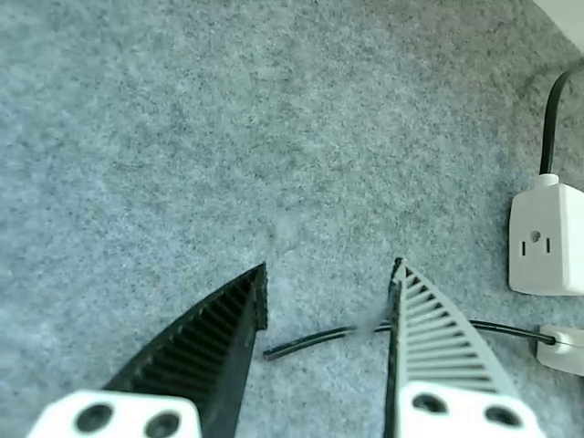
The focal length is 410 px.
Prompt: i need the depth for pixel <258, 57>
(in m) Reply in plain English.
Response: Pixel <258, 57> sits 0.171 m from the camera.

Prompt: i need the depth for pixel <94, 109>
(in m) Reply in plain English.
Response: Pixel <94, 109> sits 0.144 m from the camera.

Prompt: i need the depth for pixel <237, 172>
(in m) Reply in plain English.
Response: Pixel <237, 172> sits 0.159 m from the camera.

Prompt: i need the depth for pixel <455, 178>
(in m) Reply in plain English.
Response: Pixel <455, 178> sits 0.198 m from the camera.

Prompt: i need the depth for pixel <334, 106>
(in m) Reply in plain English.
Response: Pixel <334, 106> sits 0.181 m from the camera.

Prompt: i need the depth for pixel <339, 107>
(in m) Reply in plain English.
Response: Pixel <339, 107> sits 0.181 m from the camera.

